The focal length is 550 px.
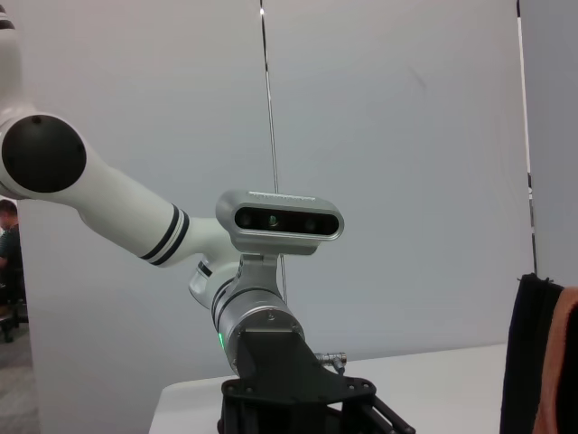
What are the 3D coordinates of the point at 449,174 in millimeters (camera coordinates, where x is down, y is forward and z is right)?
(-70, 893, 251)

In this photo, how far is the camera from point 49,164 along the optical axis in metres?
0.431

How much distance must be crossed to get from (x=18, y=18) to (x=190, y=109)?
27.9 centimetres

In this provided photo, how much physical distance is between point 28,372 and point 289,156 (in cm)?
310.7

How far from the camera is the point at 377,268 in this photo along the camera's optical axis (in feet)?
2.908

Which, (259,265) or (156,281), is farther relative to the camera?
(156,281)

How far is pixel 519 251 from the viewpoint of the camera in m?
0.910

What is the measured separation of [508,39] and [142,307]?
0.728 m

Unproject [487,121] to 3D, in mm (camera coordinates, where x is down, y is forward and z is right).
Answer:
(-157, 897, 313)

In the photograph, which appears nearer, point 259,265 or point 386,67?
point 259,265

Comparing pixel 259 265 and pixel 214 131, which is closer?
pixel 259 265

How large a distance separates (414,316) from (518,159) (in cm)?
30.9

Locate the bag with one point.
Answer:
(533, 363)

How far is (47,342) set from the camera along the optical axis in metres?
0.849

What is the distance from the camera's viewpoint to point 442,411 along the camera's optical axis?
25.47 inches

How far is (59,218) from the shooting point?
0.842 meters

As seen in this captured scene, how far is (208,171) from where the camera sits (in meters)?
0.855

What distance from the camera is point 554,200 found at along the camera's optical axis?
86.3cm
